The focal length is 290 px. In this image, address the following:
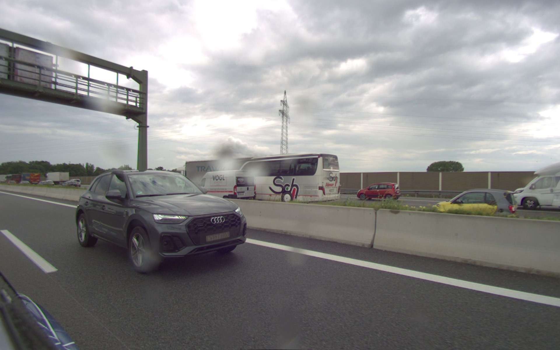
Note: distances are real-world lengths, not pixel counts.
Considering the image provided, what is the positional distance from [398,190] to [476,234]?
19.8 m

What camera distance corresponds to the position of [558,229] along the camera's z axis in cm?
437

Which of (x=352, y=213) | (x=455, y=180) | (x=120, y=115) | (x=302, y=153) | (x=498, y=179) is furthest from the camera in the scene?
(x=455, y=180)

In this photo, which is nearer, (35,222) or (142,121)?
(35,222)

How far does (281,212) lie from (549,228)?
533 centimetres

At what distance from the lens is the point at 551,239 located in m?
4.39

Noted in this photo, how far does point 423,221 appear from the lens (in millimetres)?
5593

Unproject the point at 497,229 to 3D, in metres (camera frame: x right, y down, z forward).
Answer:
(3.70, 0.90, 4.85)

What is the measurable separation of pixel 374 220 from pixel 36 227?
10284 mm

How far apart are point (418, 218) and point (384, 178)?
36938 millimetres

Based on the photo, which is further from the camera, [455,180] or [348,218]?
[455,180]

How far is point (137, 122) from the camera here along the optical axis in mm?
18514

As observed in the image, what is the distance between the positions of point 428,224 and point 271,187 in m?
16.5

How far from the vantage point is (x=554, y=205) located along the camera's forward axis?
9278 mm

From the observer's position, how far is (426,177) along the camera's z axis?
37.5 meters

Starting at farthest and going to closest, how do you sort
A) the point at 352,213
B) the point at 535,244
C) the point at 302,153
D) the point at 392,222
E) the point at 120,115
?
the point at 302,153 → the point at 120,115 → the point at 352,213 → the point at 392,222 → the point at 535,244

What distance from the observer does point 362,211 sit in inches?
253

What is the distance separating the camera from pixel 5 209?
50.0ft

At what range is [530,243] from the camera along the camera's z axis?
453 cm

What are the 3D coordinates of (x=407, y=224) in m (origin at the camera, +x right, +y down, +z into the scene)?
(2.62, 0.98, 5.79)

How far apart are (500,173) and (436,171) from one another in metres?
6.47

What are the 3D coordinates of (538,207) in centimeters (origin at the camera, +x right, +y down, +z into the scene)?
(854, 107, 946)

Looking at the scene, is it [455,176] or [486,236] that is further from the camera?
[455,176]
